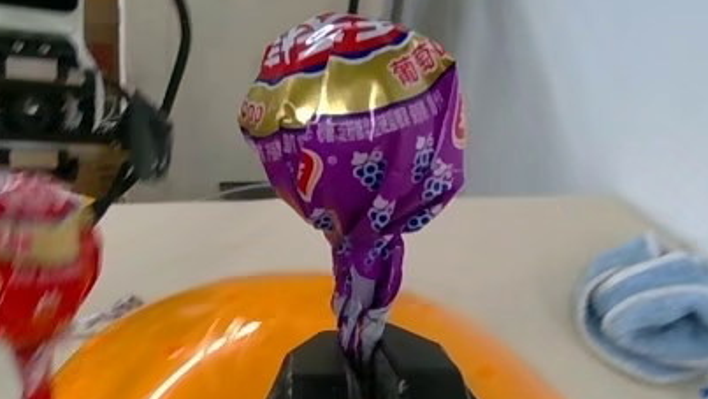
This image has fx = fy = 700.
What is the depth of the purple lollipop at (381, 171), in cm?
9.4
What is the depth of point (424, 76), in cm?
9.0
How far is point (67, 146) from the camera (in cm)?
27.1
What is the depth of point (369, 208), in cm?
8.8
